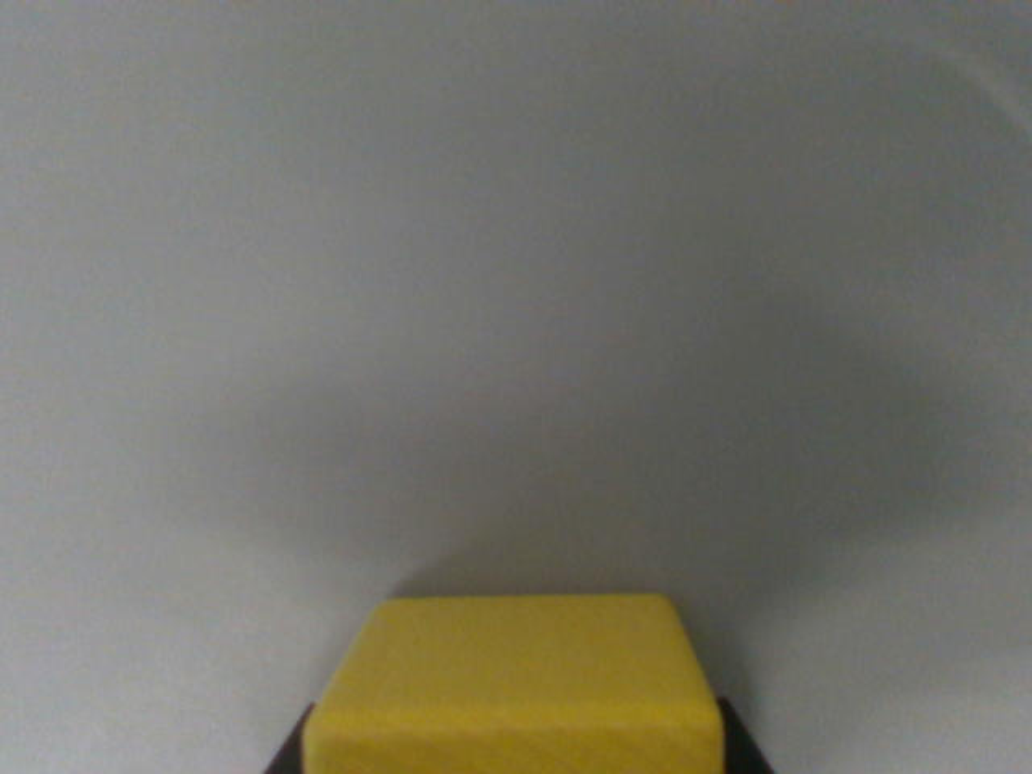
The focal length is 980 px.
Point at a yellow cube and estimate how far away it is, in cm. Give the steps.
Location: (457, 684)
Edges: (329, 684), (707, 684)
Apparent span = 707 - 329 = 378 px
Physical span ≈ 4.2 cm
Depth = focal length · physical span / apparent span = 980 · 4.2 / 378 = 10.9 cm
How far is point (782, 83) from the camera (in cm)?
13.6
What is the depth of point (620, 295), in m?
0.139
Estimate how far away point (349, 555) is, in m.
0.144
